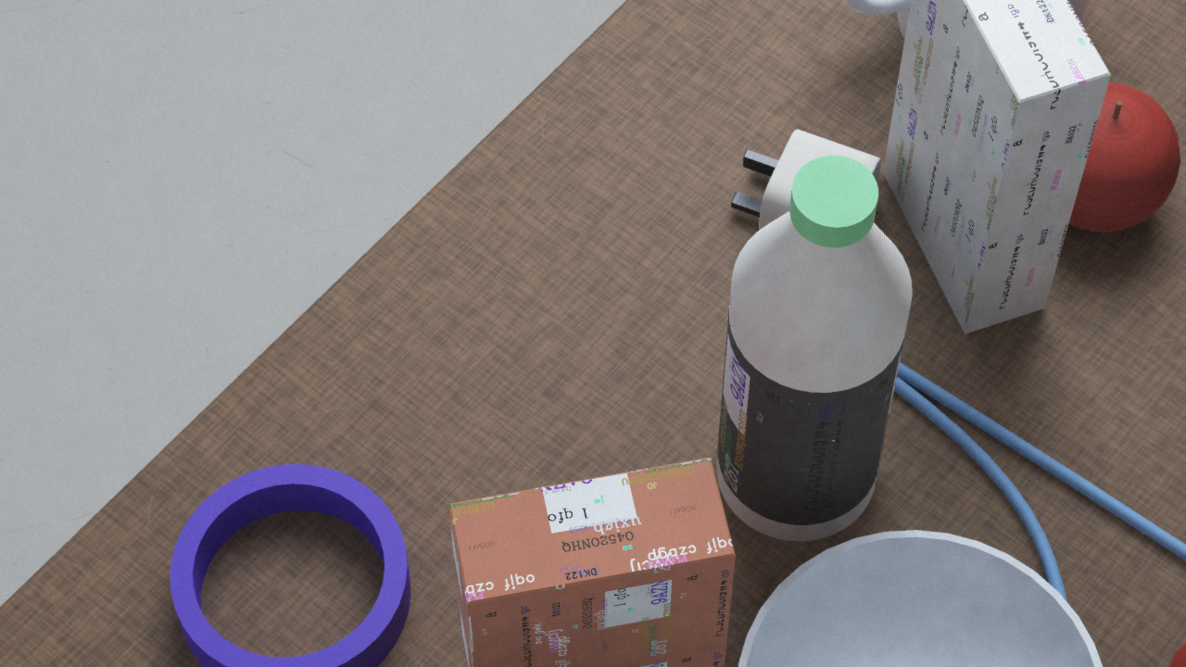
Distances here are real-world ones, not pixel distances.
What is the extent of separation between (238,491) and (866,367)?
0.267 meters

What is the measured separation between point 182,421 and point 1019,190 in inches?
49.41

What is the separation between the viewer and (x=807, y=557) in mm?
1062

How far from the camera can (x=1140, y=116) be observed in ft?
3.615

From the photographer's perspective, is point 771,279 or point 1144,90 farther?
point 1144,90

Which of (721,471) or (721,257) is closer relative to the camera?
(721,471)

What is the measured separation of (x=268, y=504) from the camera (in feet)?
3.491

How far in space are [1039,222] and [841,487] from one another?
0.136 m

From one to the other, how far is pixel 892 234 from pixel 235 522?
312 millimetres

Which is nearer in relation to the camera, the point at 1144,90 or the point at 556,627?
the point at 556,627

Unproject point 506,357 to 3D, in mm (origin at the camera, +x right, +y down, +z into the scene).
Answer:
(-37, 10, 1110)

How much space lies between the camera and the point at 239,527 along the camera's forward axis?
1067 millimetres

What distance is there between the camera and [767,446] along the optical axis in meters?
1.004

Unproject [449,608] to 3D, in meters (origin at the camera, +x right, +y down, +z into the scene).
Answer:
(-0.058, 0.111, 1.051)

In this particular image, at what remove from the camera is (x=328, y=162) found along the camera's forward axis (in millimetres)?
2297

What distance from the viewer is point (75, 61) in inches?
92.68

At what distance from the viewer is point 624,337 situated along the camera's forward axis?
3.658 ft
